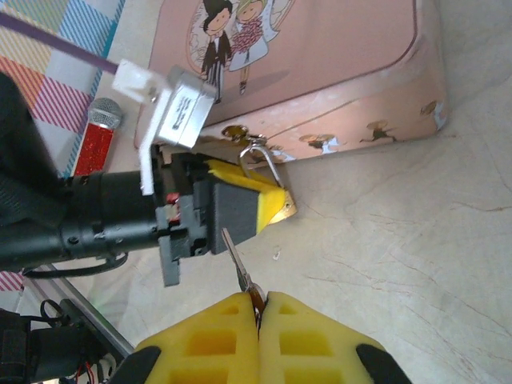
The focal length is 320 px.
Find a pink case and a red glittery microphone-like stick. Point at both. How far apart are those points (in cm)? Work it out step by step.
Pink case: pixel (328, 76), depth ≈ 17.1 cm
Red glittery microphone-like stick: pixel (106, 114), depth ≈ 48.5 cm
Difference across the image ≈ 27.5 cm
Depth difference = 48.5 - 17.1 = 31.4 cm
Total distance = sqrt(difference across the image^2 + depth difference^2) = sqrt(27.5^2 + 31.4^2) = 41.7 cm
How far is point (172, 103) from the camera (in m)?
0.179
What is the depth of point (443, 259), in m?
0.197
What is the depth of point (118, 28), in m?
0.625
